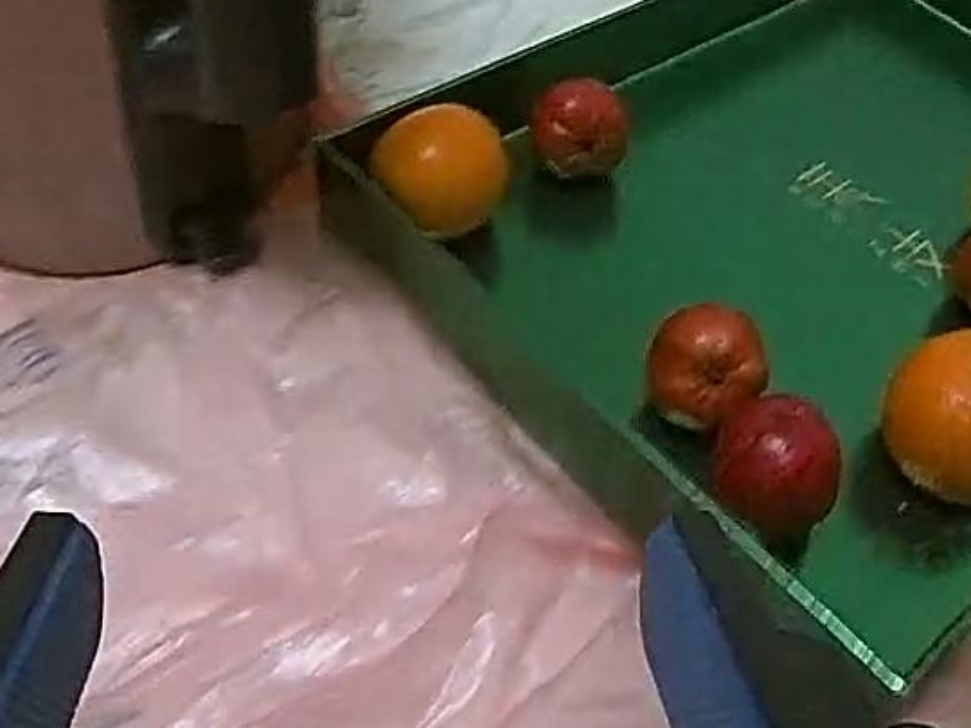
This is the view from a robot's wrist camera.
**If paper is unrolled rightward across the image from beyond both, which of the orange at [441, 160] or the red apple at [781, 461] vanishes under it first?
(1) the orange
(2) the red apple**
(1)

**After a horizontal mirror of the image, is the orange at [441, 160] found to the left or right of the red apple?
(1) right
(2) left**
(1)

